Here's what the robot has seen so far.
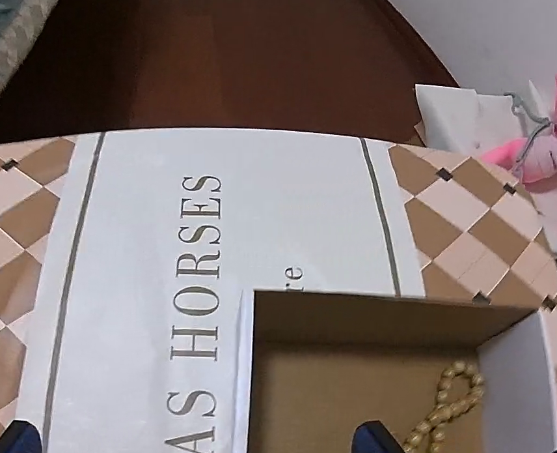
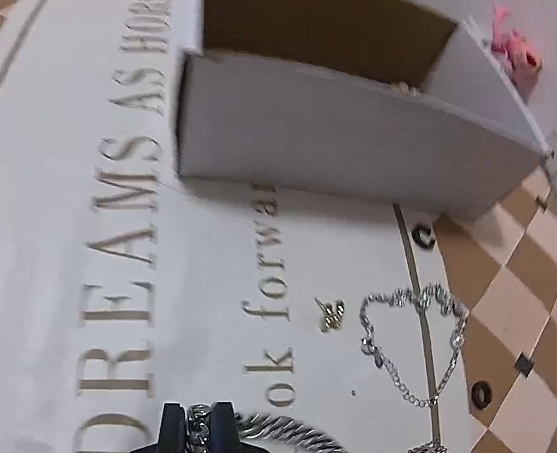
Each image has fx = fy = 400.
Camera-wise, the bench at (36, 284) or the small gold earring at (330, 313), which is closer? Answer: the bench
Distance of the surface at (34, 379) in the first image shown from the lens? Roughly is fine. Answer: 8 in
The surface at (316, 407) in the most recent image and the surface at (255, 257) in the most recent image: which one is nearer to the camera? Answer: the surface at (316, 407) in the most recent image
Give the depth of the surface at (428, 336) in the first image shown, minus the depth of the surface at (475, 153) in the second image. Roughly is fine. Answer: 2 in
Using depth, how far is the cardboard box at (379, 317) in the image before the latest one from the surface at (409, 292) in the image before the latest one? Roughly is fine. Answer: 3 in
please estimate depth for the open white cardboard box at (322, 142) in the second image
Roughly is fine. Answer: 7 in
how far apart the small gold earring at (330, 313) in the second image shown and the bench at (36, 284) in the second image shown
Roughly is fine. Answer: 5 in
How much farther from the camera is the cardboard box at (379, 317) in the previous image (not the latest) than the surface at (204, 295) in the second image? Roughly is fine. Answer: 2 in
